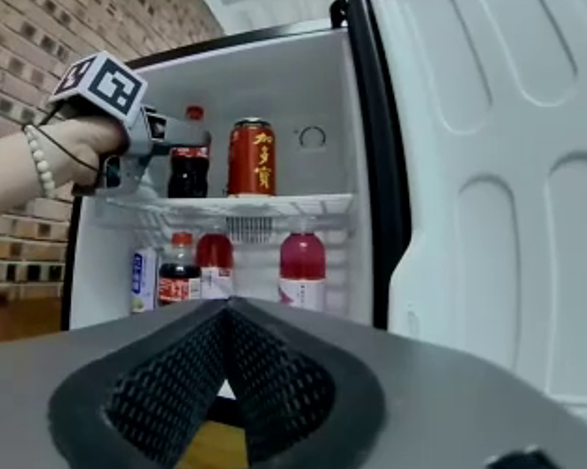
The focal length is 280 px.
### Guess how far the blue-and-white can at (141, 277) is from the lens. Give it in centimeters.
40.6

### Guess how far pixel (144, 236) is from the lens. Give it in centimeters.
46.1

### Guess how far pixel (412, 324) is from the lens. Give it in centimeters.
16.9

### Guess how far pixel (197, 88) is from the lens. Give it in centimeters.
38.5

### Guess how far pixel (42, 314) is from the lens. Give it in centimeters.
61.2

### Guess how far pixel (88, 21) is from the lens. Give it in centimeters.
59.3

